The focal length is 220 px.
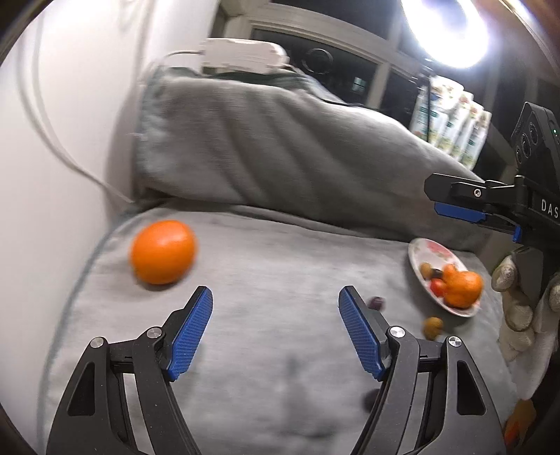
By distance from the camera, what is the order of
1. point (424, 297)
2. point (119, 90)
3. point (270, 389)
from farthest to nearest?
point (424, 297) > point (119, 90) > point (270, 389)

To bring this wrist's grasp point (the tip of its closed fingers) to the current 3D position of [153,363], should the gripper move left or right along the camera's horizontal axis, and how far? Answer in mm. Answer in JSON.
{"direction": "left", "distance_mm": 42}

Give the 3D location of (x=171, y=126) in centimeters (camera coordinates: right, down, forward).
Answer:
(-14.1, -14.4, 24.1)

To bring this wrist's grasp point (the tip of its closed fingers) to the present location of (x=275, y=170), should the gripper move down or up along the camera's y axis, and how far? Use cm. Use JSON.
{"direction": "up", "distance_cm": 12.0}

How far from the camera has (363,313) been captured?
0.276 feet

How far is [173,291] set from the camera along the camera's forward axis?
20.2 centimetres

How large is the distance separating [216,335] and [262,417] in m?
0.09

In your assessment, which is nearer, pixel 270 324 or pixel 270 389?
pixel 270 389

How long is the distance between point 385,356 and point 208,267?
0.698 ft

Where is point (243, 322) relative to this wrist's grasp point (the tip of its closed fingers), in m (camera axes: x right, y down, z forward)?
(-0.031, 0.053, 0.065)

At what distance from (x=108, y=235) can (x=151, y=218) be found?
71 millimetres

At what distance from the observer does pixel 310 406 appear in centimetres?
13.8

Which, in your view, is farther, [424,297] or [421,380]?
[424,297]

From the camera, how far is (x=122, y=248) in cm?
22.0

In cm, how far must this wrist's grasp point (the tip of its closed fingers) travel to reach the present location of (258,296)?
10.1

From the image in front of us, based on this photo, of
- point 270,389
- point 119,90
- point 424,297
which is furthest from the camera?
point 424,297

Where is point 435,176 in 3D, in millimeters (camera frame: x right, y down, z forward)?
(107, -38, 112)

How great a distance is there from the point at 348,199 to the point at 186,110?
268mm

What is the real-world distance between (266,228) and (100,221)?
243 mm

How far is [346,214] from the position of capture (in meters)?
0.34

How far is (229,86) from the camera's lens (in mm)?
228

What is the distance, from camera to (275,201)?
32.5 centimetres

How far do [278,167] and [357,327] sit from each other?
0.24 meters

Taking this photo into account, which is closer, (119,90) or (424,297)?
(119,90)

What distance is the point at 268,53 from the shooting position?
0.713 feet

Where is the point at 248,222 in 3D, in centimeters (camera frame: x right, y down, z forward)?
(-4.1, -1.5, 31.8)

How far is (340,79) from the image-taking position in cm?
87.0
